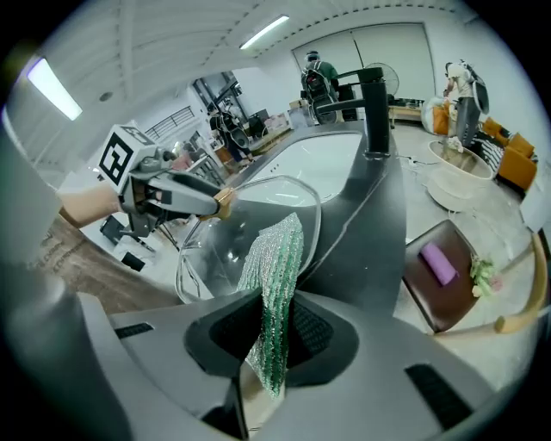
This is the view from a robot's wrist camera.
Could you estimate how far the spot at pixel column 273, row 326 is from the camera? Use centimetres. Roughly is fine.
I'd say 8 centimetres.

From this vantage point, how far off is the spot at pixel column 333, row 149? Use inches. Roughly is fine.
Somewhere near 17 inches.

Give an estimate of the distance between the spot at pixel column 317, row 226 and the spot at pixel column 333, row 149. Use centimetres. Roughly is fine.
Estimated: 42 centimetres.

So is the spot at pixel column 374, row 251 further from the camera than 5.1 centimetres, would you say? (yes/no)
yes

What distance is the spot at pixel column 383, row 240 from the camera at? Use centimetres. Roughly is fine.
The camera is 12 centimetres from the spot at pixel column 383, row 240.

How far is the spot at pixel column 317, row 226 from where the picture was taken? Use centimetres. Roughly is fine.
17 centimetres, roughly.

